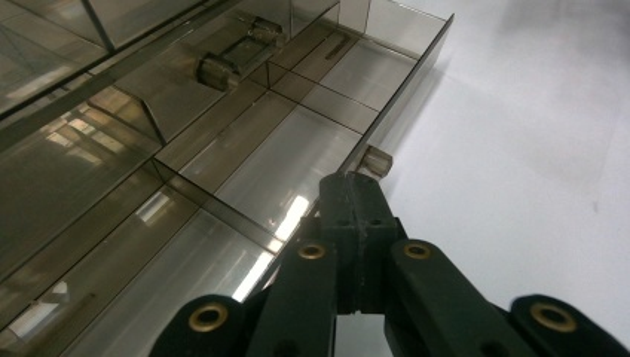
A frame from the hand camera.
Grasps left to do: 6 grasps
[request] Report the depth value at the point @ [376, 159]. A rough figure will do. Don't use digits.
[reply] Thirteen centimetres.
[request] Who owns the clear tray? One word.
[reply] Unknown
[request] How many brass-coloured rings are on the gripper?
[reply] Four rings
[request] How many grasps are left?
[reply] 6 grasps
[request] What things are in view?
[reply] Clear smoky divided trays, black gripper, white surface
